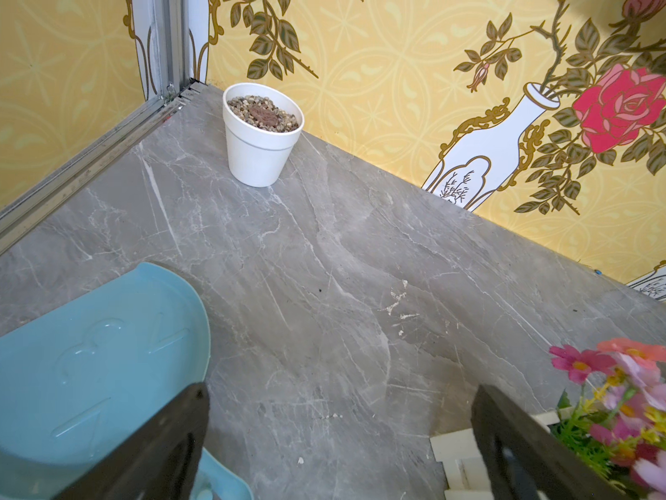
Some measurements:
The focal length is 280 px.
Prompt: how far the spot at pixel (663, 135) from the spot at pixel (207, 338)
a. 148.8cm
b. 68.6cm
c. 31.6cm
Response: b

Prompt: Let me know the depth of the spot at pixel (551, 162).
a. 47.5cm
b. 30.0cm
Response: a

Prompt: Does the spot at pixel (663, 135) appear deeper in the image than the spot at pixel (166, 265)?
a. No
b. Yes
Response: b

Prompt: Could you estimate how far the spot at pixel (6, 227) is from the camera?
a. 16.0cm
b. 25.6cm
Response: b

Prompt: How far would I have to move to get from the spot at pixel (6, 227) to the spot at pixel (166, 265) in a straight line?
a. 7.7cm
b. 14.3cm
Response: b

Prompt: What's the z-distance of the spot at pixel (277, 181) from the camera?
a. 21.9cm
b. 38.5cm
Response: b

